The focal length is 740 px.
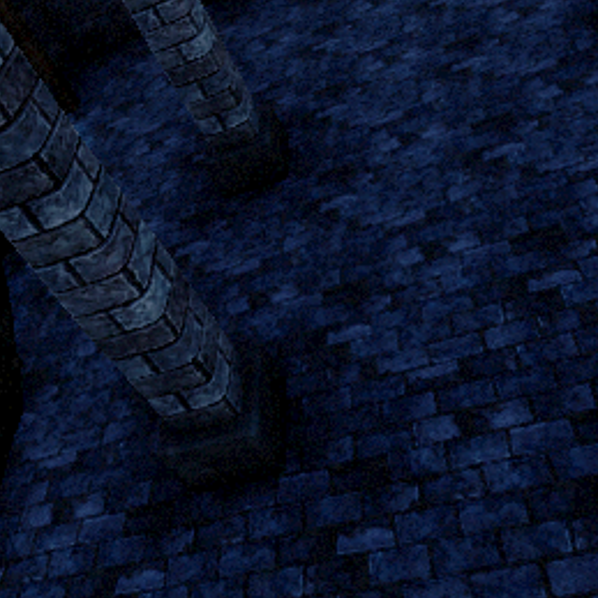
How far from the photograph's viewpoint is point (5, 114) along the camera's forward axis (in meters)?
3.23

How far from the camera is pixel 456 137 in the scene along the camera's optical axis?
6.64 metres

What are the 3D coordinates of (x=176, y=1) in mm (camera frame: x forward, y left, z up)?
(5873, 1047, 2539)

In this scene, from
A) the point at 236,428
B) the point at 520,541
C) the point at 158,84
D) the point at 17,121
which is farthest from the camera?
the point at 158,84

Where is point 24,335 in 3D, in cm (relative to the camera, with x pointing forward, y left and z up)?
(729, 268, -31)

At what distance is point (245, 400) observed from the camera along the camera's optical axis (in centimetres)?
501

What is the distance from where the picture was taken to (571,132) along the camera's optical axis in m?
6.11

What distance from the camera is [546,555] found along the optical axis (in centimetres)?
429

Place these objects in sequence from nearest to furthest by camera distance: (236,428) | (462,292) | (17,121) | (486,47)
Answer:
(17,121) < (236,428) < (462,292) < (486,47)

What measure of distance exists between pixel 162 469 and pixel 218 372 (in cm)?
124

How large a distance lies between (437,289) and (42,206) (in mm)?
3090

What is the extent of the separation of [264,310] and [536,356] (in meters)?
2.19

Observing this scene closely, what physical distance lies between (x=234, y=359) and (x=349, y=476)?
1.01 metres

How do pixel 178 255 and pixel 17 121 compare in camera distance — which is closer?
pixel 17 121

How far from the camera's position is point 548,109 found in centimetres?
639

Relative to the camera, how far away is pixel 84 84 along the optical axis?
35.7 ft

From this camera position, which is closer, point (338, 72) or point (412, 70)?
point (412, 70)

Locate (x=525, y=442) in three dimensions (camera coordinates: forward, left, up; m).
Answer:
(4.69, -1.30, -0.77)

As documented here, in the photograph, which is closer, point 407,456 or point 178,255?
point 407,456

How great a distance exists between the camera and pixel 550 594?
4.18m

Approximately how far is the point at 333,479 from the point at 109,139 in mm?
5950

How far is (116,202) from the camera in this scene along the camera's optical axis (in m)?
4.00

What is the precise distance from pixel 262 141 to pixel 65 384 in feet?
9.11
